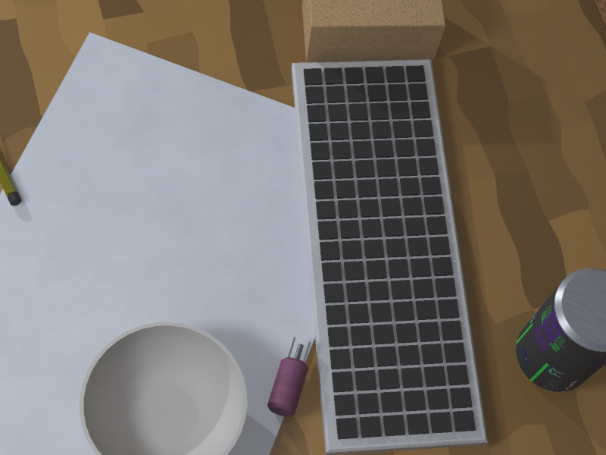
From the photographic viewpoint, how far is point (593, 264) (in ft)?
3.129

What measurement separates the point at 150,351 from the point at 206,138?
0.209 meters

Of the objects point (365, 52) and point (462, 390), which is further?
point (365, 52)

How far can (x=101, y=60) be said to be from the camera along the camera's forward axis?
0.995 metres

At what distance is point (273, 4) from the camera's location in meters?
1.036

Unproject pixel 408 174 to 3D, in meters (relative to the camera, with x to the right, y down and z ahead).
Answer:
(0.093, -0.046, 0.956)

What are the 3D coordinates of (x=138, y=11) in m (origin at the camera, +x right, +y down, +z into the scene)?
(-0.155, -0.202, 1.021)

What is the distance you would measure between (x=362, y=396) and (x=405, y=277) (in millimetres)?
111

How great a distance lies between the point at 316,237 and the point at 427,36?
0.215 m

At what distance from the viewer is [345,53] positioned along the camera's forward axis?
100.2 centimetres

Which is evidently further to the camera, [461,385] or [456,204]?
[456,204]

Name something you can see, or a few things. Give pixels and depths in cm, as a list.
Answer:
- can (566, 334): 79.9 cm
- box (372, 29): 96.9 cm

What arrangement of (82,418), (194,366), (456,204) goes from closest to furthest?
(82,418) < (194,366) < (456,204)

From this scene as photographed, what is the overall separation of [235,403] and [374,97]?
31.2cm

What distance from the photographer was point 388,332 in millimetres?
896

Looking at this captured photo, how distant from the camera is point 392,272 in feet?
3.010

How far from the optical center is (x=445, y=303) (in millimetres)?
910

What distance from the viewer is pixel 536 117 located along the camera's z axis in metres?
1.009
